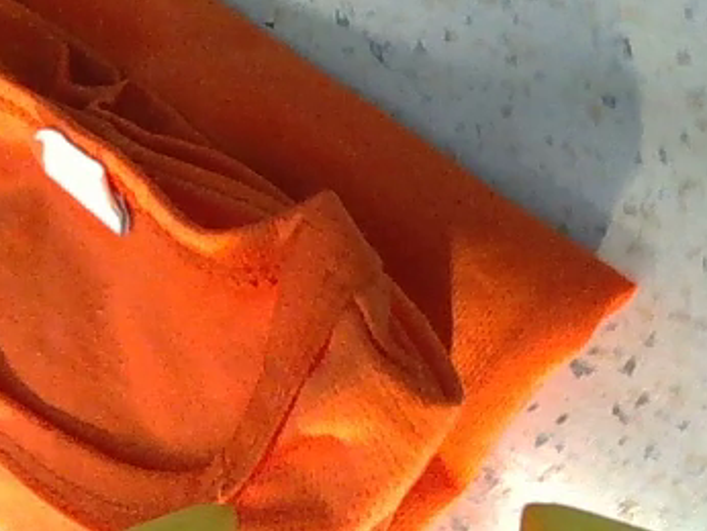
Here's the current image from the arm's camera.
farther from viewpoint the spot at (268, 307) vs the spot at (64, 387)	the spot at (64, 387)
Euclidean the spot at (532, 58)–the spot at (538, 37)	4 mm
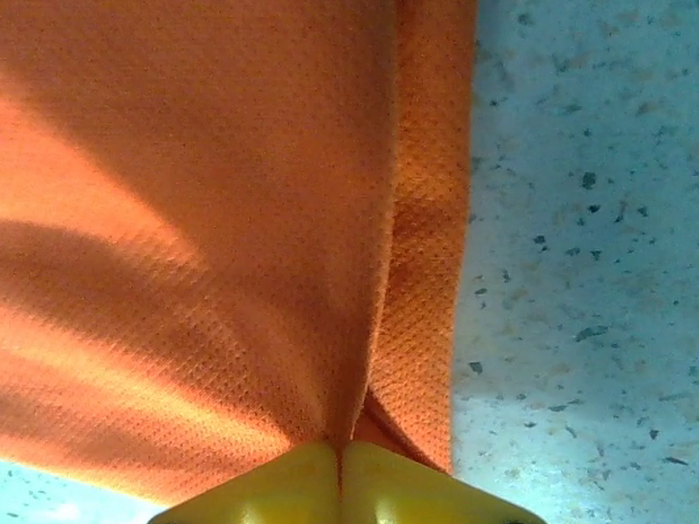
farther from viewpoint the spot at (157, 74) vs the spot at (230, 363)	the spot at (230, 363)
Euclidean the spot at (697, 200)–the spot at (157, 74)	86 mm
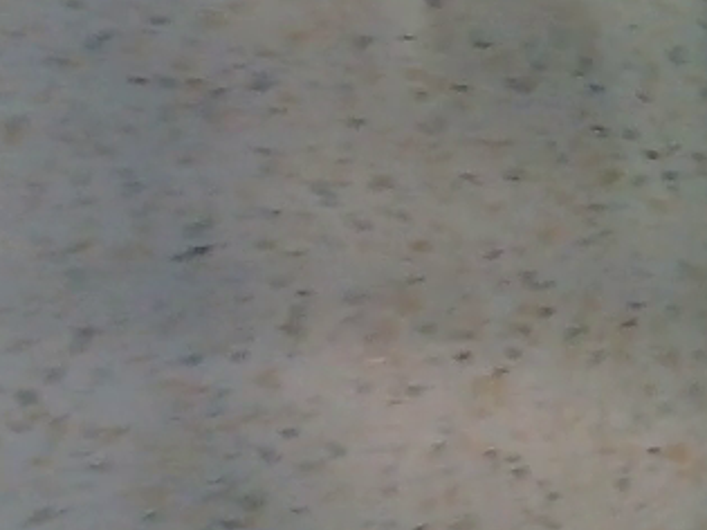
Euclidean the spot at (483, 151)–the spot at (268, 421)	63 mm
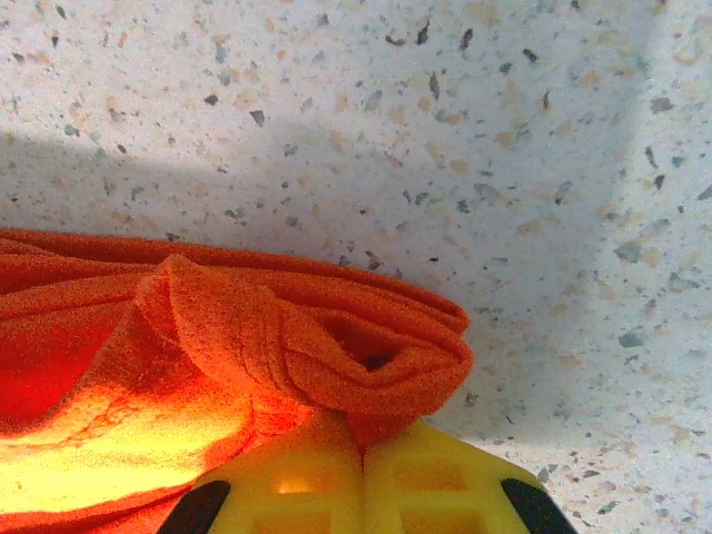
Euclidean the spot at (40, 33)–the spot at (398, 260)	73 mm
